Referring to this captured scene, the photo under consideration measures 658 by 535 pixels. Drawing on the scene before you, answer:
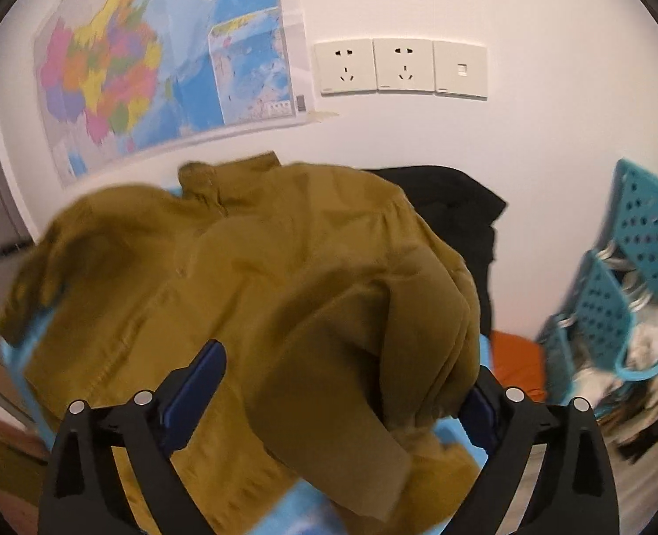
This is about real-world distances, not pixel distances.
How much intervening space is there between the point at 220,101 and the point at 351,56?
8.93 inches

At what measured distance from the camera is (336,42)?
276 mm

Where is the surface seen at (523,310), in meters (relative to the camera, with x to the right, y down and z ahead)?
(0.448, 0.099, 0.495)

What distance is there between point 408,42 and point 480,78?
0.366 feet

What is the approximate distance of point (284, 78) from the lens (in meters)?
0.33

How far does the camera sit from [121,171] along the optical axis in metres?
0.47

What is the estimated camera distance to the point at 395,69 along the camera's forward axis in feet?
0.94

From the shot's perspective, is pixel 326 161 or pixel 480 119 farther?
pixel 326 161

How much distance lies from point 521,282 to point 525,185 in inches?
8.78

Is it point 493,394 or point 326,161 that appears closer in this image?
point 493,394

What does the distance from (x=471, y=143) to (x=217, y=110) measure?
408 mm

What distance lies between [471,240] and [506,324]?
15.29 inches

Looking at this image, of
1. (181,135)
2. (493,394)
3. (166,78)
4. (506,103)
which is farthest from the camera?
(181,135)

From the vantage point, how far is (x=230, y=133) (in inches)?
15.81

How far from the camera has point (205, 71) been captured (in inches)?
12.62

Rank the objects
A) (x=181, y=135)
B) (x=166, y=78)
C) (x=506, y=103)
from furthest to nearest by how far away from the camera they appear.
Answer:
(x=181, y=135), (x=166, y=78), (x=506, y=103)

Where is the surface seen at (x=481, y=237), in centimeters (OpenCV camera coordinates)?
(20.1, -4.0, 31.2)

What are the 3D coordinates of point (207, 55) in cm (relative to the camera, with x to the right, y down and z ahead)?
(-19.7, -34.3, 30.0)

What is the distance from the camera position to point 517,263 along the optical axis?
419mm

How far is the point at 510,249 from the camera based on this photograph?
0.41 metres

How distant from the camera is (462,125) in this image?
30.2 cm

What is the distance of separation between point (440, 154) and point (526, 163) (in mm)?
142
